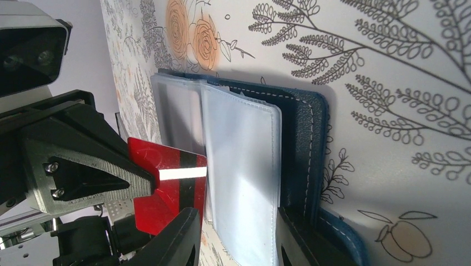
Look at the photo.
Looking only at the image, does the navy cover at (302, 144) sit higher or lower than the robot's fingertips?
In the image, the navy cover at (302, 144) appears higher than the robot's fingertips.
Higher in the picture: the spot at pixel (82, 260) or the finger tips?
The finger tips are higher in the picture.
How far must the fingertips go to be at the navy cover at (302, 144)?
Estimated at 41 mm.
